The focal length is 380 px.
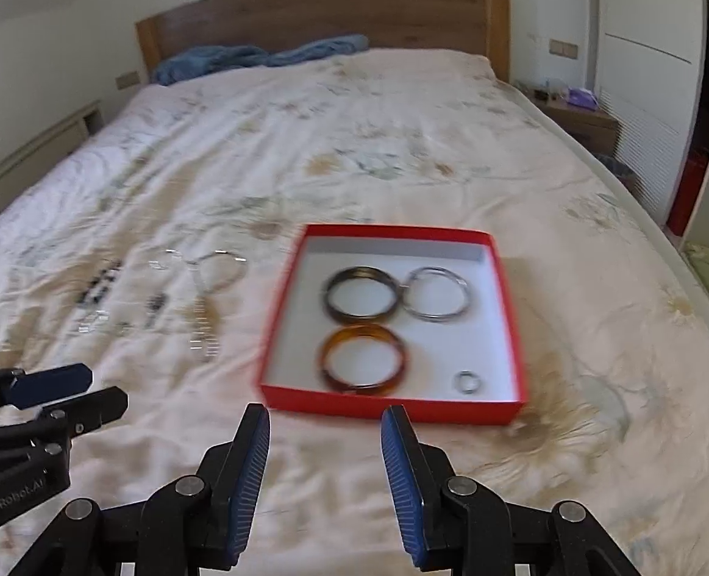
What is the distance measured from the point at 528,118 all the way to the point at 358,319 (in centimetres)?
85.0

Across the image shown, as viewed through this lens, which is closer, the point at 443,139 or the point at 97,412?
the point at 97,412

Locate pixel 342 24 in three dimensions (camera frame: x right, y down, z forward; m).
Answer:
(-0.030, -1.244, 1.449)

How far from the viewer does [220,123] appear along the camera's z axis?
35.94 inches

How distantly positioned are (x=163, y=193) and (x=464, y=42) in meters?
1.590

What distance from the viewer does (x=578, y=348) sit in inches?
11.96

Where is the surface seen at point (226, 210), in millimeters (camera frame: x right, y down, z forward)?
(-186, -116, 523)

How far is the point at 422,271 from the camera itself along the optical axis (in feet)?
1.306

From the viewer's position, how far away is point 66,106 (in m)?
1.480

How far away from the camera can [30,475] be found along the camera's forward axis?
79 mm

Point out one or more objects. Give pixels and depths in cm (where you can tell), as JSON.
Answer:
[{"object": "red box", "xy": [326, 402], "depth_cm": 26.7}, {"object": "amber bangle", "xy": [361, 359]}, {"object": "dark bangle", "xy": [361, 295]}, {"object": "small silver ring", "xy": [467, 382]}, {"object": "rhinestone necklace", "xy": [200, 314]}, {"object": "nightstand", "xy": [584, 123], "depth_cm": 135.2}]

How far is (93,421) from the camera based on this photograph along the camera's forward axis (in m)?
0.139

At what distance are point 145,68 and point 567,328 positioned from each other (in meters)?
2.286

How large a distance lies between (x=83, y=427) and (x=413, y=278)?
32.8 cm

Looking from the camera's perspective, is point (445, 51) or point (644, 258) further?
point (445, 51)

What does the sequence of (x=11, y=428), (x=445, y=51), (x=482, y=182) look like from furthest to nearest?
(x=445, y=51), (x=482, y=182), (x=11, y=428)

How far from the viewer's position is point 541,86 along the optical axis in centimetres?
157.9

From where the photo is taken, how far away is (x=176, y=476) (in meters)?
0.242
